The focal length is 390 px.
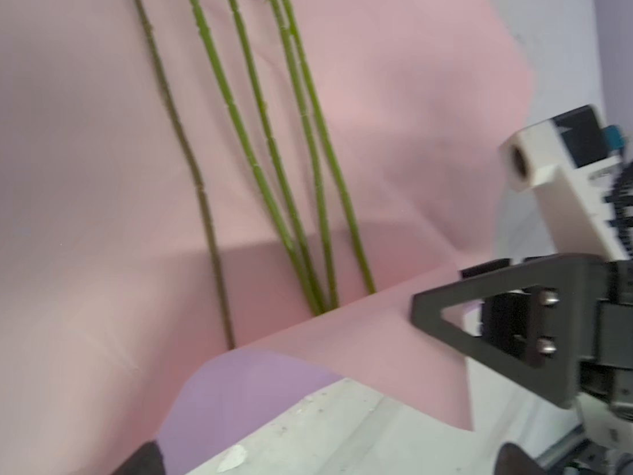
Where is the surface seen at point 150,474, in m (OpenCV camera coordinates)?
(-0.038, 0.050, 0.089)

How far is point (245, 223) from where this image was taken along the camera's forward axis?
243 millimetres

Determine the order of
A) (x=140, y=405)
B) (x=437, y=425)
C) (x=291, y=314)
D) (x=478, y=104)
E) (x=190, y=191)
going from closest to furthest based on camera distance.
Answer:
1. (x=140, y=405)
2. (x=190, y=191)
3. (x=291, y=314)
4. (x=437, y=425)
5. (x=478, y=104)

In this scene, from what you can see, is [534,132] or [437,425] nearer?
[534,132]

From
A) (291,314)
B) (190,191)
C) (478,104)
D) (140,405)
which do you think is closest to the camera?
(140,405)

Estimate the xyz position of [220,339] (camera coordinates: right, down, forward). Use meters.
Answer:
(-0.056, 0.056, 0.228)

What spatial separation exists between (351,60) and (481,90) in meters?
0.173

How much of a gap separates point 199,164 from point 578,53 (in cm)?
57.7

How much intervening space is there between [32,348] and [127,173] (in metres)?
0.089

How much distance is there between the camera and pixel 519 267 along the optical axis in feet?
0.599

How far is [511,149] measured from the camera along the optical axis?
0.749ft

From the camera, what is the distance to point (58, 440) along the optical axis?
184 millimetres

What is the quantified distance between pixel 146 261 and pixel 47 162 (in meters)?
0.062

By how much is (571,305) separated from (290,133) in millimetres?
189

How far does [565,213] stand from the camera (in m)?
0.214

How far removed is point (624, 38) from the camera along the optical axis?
60.7cm

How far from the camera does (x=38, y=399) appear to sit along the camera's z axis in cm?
18.2

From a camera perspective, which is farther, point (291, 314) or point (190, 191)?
point (291, 314)

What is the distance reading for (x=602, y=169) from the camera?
0.668 feet

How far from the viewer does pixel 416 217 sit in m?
0.327

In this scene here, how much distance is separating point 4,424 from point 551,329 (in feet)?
0.818

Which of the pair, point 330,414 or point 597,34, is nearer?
point 330,414

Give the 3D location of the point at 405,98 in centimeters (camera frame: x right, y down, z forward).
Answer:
(7.7, -11.1, 33.2)
